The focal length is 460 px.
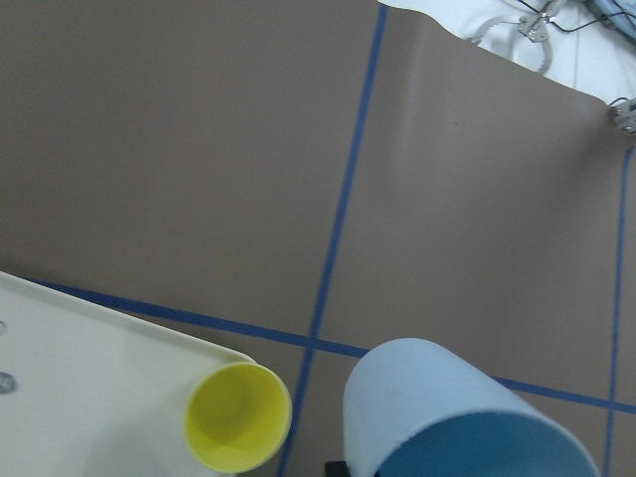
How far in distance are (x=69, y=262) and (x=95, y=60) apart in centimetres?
18.7

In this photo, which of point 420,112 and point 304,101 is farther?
point 420,112

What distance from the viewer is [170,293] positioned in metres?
0.41

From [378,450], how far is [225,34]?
439 millimetres

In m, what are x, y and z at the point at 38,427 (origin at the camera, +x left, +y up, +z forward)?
(0.217, -0.145, 0.356)

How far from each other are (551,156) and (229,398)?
474mm

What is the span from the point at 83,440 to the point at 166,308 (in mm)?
119

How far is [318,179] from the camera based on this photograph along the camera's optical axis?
471 millimetres

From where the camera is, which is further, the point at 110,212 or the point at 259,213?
the point at 259,213

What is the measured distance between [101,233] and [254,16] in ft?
0.88

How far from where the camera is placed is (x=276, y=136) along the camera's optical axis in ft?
1.52

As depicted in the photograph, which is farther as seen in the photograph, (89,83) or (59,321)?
(89,83)

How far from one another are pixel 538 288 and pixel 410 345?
421mm

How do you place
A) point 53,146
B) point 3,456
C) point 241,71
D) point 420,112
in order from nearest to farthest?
1. point 3,456
2. point 53,146
3. point 241,71
4. point 420,112

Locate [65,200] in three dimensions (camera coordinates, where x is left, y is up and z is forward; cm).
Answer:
(21.6, 3.5, 39.3)

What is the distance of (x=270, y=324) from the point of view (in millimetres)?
431

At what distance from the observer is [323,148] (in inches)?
18.83

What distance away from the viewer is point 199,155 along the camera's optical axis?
43.6cm

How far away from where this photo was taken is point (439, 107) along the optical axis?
0.53m

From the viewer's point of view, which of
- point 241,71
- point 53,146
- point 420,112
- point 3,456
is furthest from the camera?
point 420,112

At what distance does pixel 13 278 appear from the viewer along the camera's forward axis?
36.5 cm

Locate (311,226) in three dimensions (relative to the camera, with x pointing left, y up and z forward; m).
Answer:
(0.007, 0.015, 0.460)

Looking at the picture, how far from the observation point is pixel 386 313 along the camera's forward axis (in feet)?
1.54
